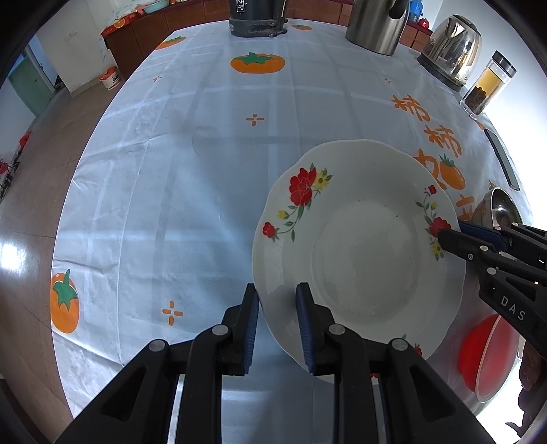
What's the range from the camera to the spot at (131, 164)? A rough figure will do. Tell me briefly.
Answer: Roughly 8 inches.
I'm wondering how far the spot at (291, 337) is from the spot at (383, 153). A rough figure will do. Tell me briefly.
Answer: 6 inches
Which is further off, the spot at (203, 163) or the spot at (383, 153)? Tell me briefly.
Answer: I'd go with the spot at (203, 163).
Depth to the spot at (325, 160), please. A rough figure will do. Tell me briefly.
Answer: 5 inches.
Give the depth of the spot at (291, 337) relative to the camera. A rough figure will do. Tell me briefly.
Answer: It's roughly 4 inches from the lens.
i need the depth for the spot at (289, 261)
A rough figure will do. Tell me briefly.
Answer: I'd say 5 inches.
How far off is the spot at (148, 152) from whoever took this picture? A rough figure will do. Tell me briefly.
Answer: 8 inches or so.
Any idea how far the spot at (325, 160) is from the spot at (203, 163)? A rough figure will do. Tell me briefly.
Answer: About 5 inches.
